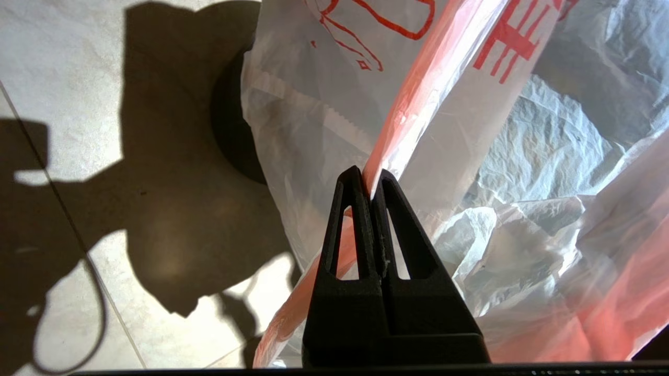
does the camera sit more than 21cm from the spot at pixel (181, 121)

Yes.

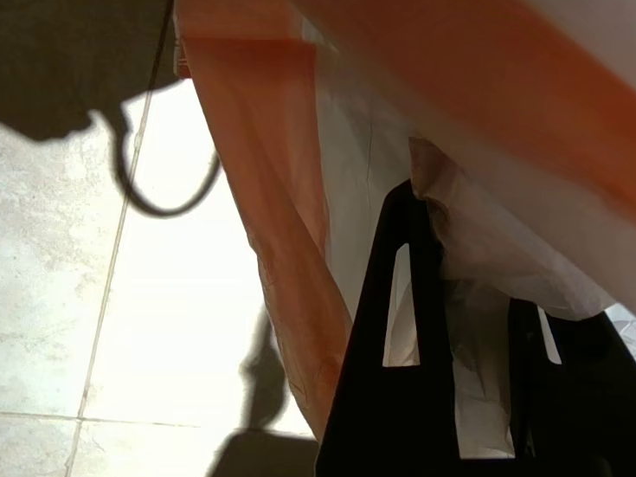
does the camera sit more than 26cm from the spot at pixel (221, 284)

Yes.

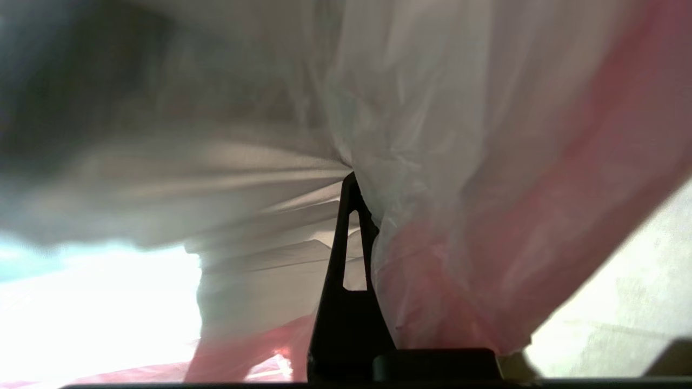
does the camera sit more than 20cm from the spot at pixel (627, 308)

Yes.

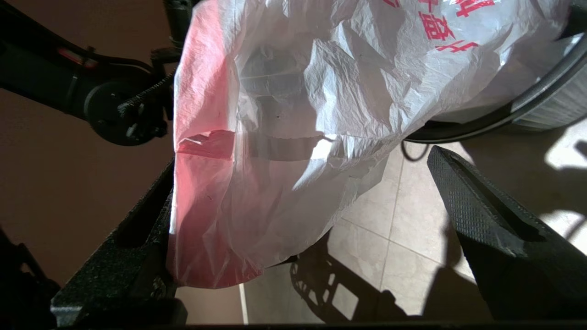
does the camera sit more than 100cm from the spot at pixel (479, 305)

No.

